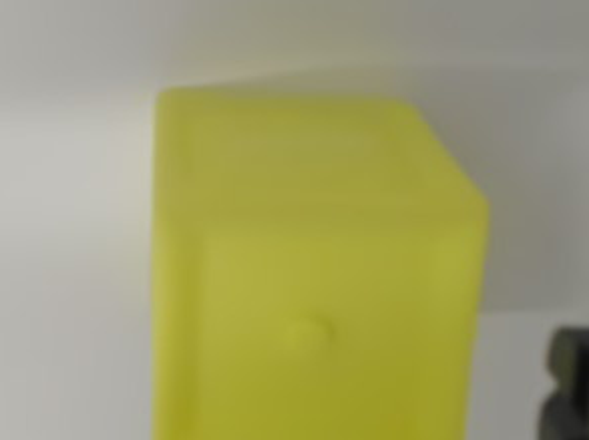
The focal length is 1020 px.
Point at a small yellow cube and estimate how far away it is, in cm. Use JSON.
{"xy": [320, 228], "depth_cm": 15.9}
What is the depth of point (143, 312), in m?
0.224
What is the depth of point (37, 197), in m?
0.217
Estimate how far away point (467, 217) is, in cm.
15.7
